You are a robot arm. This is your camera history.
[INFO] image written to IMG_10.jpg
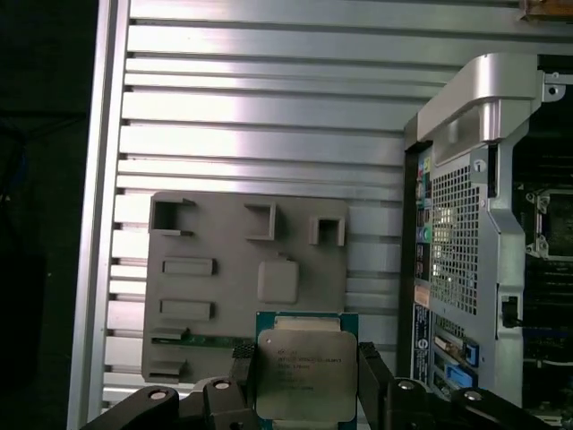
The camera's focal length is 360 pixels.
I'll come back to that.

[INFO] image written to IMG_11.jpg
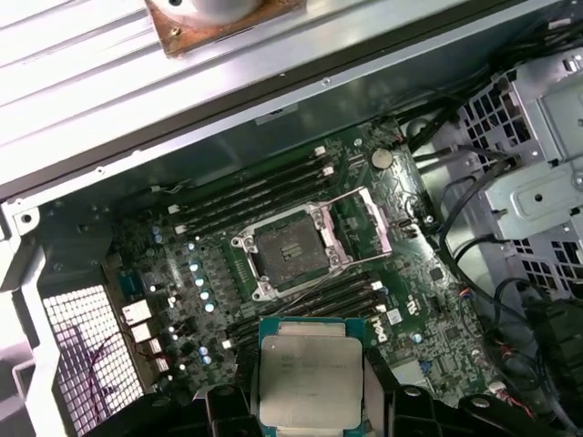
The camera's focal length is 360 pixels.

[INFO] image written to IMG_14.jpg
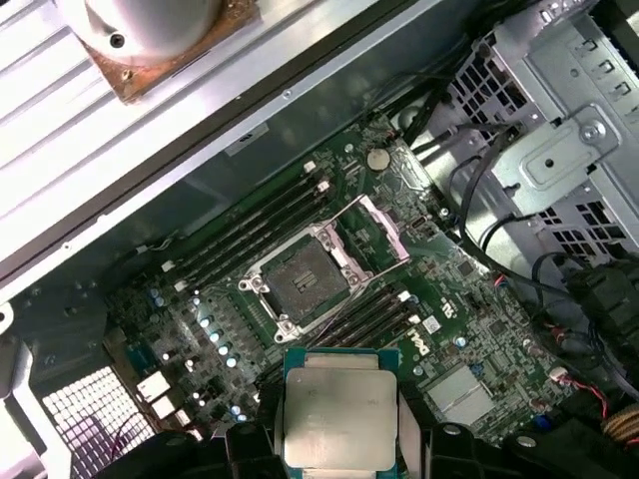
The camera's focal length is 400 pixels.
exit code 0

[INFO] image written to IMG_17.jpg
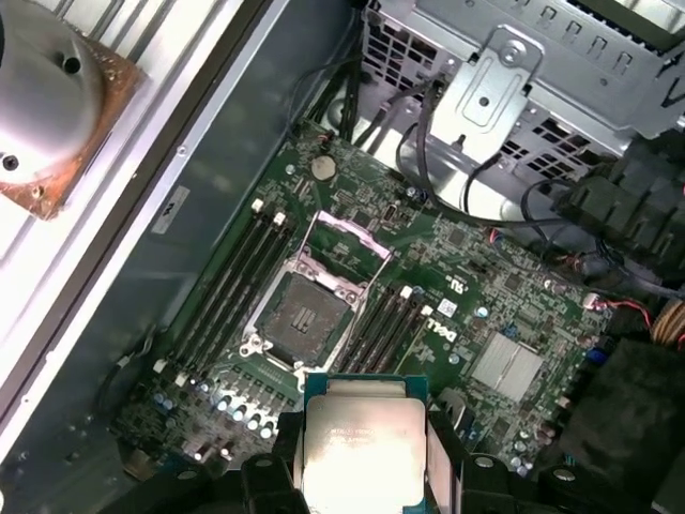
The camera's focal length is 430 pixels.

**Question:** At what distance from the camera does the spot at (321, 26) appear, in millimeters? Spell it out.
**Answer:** two hundred eighty-three millimetres

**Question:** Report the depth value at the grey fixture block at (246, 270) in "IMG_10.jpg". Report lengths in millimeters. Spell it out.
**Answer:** three hundred eighty-nine millimetres

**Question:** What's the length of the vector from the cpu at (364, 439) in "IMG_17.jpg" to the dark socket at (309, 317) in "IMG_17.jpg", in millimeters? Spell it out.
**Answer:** one hundred ninety-nine millimetres

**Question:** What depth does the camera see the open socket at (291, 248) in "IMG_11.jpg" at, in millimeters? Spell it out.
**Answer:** three hundred forty-seven millimetres

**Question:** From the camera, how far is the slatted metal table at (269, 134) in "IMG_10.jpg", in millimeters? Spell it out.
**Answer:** four hundred three millimetres

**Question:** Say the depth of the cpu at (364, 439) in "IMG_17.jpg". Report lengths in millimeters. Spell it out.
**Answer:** one hundred fifty millimetres

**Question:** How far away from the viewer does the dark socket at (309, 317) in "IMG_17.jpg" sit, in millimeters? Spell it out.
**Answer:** three hundred forty-five millimetres

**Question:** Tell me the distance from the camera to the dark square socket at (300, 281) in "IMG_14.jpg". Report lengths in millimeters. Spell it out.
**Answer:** three hundred forty-six millimetres

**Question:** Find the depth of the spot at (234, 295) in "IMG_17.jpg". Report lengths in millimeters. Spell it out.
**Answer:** three hundred forty-four millimetres

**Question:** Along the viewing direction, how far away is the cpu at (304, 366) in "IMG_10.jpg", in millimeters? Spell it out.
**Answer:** one hundred fifty millimetres

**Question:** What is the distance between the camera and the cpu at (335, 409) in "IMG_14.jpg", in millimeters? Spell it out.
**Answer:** one hundred fifty millimetres

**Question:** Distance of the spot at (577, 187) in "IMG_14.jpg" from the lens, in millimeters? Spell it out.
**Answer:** two hundred eighty-three millimetres

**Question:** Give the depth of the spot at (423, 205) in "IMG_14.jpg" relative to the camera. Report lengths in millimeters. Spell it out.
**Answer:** three hundred fifty-one millimetres

